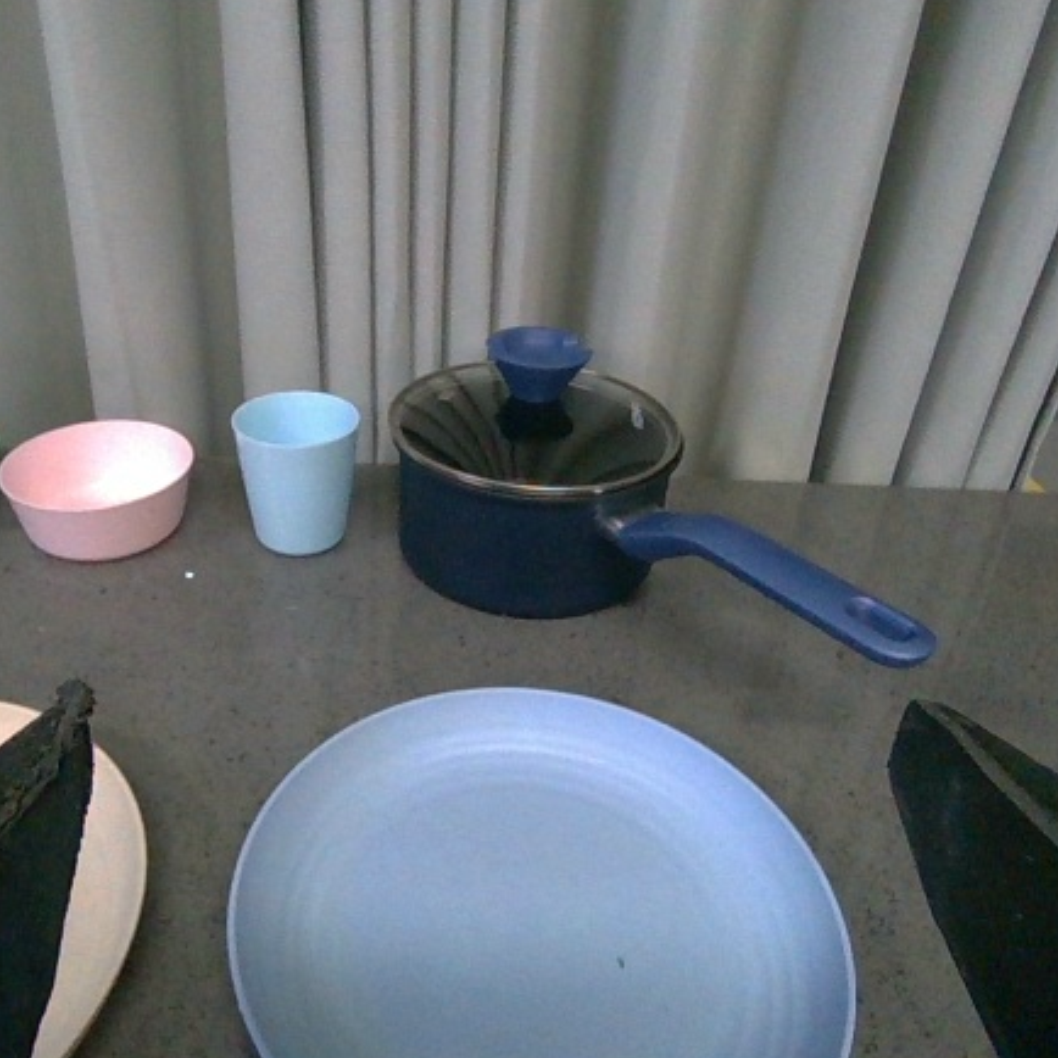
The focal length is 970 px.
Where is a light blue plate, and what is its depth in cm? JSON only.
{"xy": [535, 917], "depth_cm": 37.6}
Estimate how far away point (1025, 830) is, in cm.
8.0
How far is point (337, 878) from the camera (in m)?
0.388
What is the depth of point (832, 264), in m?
0.609
